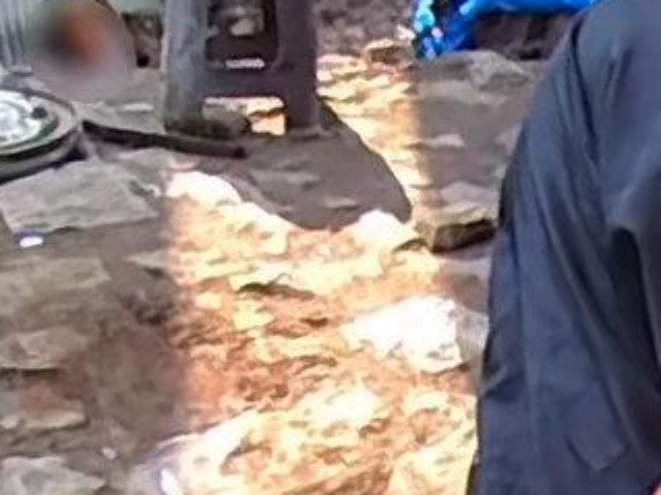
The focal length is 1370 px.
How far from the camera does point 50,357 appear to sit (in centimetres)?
131.3

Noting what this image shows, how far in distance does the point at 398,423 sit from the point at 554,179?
0.665 meters

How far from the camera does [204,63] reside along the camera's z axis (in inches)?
75.29

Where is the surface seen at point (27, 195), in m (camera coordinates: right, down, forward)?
(-0.363, -0.062, 1.638)

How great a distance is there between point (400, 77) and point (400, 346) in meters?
1.058

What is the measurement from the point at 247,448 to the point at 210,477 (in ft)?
0.178

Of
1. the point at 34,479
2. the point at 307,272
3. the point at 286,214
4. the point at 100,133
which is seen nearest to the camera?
the point at 34,479

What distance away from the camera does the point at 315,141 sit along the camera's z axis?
6.435 ft

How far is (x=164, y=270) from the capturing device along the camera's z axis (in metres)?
1.495

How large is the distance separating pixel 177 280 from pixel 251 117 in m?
0.544

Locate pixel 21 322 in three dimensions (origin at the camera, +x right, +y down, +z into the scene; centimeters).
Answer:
(-30.8, 7.4, 136.6)

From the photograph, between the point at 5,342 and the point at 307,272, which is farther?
the point at 307,272

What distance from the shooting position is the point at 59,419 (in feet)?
3.899

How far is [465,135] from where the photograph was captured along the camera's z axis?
2.025 m

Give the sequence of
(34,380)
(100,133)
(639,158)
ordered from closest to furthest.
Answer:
(639,158), (34,380), (100,133)

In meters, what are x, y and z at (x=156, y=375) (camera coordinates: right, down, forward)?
(-0.161, 0.119, 1.267)

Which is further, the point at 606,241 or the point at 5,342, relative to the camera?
the point at 5,342

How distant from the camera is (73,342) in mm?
1339

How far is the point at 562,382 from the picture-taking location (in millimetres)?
567

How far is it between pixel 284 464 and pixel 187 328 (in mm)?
267

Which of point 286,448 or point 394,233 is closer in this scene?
point 286,448

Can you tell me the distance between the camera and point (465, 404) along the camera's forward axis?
48.73 inches

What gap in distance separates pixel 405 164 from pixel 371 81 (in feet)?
1.390
